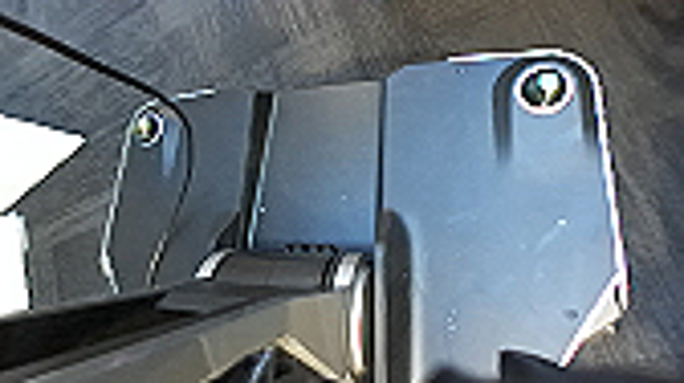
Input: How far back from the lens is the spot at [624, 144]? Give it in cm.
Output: 56.1 cm
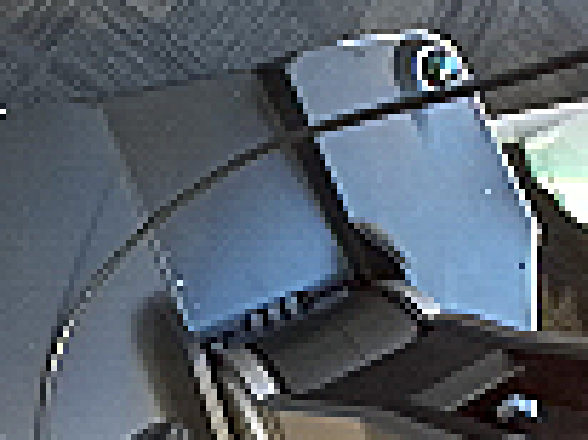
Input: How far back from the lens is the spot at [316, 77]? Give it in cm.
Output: 53.2 cm
